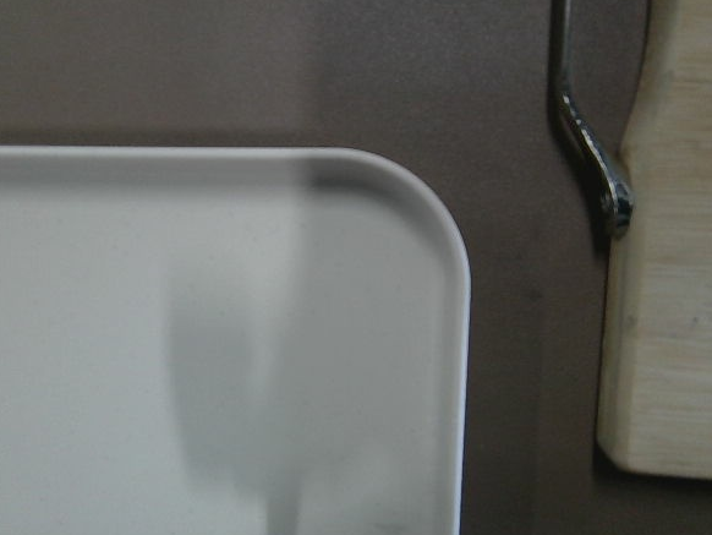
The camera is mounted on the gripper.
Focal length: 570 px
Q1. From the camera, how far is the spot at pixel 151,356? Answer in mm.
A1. 165 mm from the camera.

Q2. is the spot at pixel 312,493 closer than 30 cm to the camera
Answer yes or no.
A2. Yes

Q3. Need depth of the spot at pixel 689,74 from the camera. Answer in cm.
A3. Estimated at 13.0 cm.

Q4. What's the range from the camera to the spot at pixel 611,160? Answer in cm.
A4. About 14.0 cm from the camera.

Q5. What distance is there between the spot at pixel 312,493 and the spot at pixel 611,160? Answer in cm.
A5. That's roughly 12.0 cm.

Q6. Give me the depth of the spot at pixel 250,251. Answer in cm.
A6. Around 15.9 cm.

